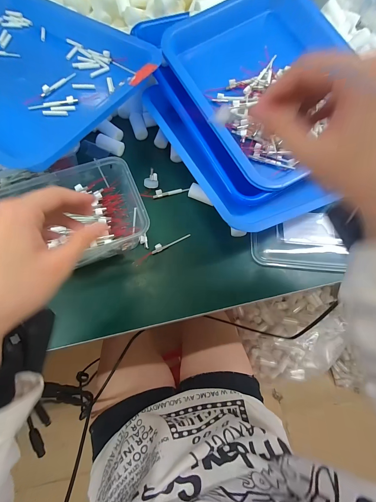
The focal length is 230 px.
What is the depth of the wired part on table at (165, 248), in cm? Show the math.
Opposite edges: (135, 263), (190, 233)
Actual size ≈ 8.5 cm
Size in pixels = sqrt((190 - 135)^2 + (263 - 233)^2) = 63 px
Distance = focal length * actual size / size in pixels = 230 * 8.5 / 63 = 31.0 cm
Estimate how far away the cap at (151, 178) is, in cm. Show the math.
Opposite edges: (151, 168), (151, 189)
Actual size ≈ 3.1 cm
Size in pixels = 189 - 168 = 21 px
Distance = focal length * actual size / size in pixels = 230 * 3.1 / 21 = 34.0 cm
